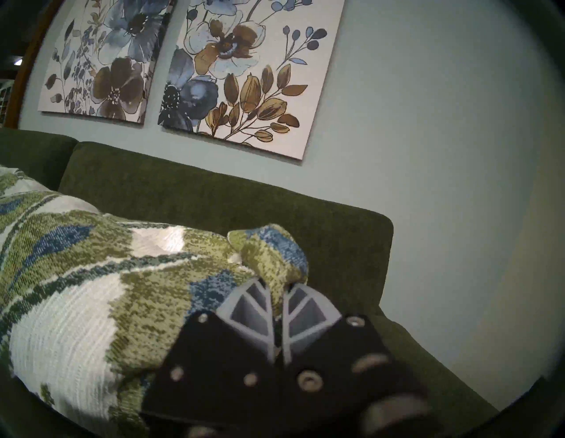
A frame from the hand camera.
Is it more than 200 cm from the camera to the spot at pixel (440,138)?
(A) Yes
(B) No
B
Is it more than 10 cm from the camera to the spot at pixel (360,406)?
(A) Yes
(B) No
B
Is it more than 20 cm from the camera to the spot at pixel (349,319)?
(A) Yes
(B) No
B
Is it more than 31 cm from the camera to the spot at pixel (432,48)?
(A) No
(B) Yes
B
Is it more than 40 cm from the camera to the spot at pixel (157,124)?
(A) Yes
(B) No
A
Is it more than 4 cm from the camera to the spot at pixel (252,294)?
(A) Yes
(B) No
A
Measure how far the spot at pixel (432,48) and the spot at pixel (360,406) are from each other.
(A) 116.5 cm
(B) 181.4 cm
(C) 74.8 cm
A
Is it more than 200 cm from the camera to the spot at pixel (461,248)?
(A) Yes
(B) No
B
